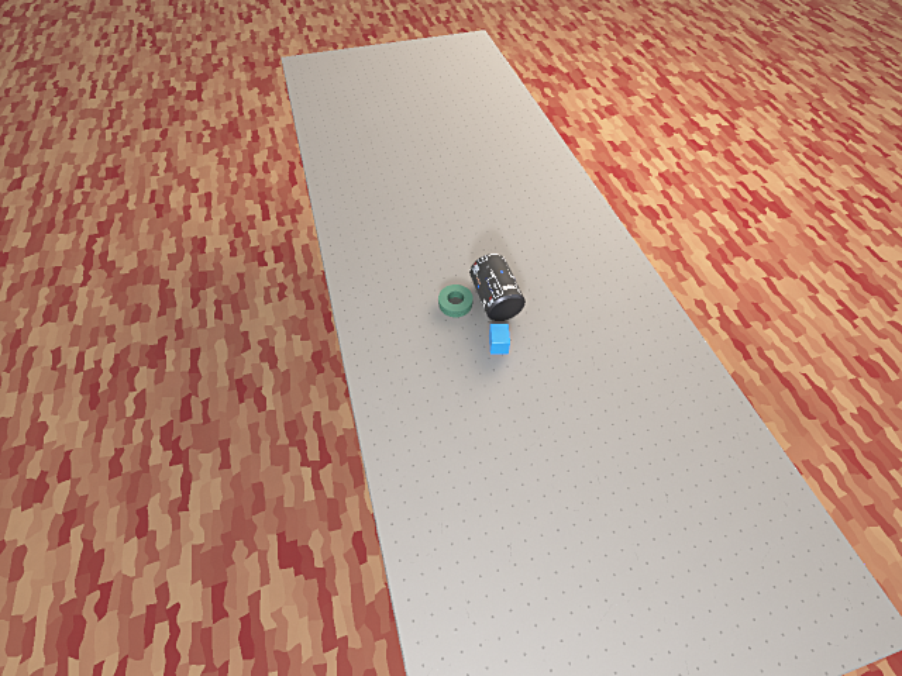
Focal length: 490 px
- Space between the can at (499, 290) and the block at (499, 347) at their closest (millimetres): 22
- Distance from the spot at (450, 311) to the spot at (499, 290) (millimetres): 104
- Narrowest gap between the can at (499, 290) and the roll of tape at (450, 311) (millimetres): 10
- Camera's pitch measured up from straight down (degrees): 34
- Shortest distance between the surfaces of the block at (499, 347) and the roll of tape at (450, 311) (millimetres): 63
